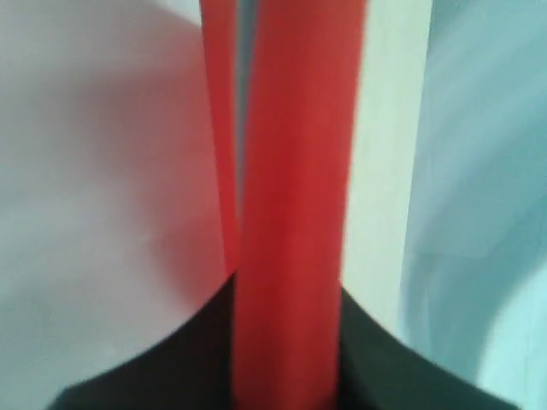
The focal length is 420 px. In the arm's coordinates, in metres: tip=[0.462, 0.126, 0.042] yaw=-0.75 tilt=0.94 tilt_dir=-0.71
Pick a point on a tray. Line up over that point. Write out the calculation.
Tray: pixel (95, 171)
Spot straight below the gripper: (147, 248)
Error right in the picture ≈ -0.017 m
Error up in the picture ≈ 0.032 m
Picture right, in the arm's axes = (cos(yaw), sin(yaw)) = (cos(-0.75), sin(-0.75)) = (0.732, -0.682)
Picture up, in the arm's axes = (-sin(yaw), cos(yaw)) = (0.682, 0.732)
Move = error right * picture right + error up * picture up = -0.017 * (0.732, -0.682) + 0.032 * (0.682, 0.732) = (0.009, 0.035) m
New position = tip + move = (0.462, 0.126) + (0.009, 0.035) = (0.471, 0.161) m
Distance to move = sqrt(0.009^2 + 0.035^2) = 0.036 m
Lined up before the move (within 0.02 m)? 0.036 >= 0.02, so no
